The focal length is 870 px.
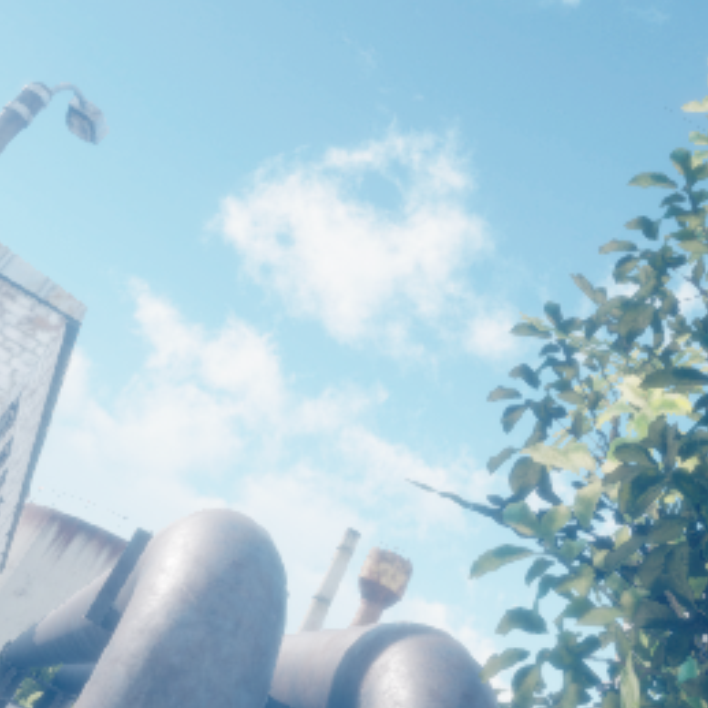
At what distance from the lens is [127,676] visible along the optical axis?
9.94 ft

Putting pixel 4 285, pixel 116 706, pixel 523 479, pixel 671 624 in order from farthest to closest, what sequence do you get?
pixel 4 285 → pixel 523 479 → pixel 116 706 → pixel 671 624

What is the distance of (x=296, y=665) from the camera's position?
4862 millimetres

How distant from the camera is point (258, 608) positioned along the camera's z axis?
10.9ft

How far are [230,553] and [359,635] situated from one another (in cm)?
115

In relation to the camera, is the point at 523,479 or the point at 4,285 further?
the point at 4,285

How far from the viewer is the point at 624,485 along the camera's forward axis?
1735 millimetres

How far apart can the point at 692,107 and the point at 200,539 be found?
11.6 feet

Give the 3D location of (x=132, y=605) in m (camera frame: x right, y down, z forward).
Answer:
(-0.76, 0.85, 3.33)

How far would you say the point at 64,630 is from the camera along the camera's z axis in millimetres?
7148

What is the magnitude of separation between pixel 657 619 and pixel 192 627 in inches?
73.8

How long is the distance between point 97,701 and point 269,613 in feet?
2.07

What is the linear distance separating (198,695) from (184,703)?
5cm

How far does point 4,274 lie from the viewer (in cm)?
1980

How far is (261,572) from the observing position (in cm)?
346

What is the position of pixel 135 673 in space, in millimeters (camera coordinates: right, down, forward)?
(-671, 974, 3024)

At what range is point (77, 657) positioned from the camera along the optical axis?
7.25 meters

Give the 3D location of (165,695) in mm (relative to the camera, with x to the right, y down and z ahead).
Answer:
(-565, 1025, 2975)

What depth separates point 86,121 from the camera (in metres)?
10.7

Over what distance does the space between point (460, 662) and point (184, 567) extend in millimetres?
1221

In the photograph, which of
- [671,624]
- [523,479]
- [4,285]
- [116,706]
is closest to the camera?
[671,624]

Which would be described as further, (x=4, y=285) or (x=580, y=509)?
(x=4, y=285)
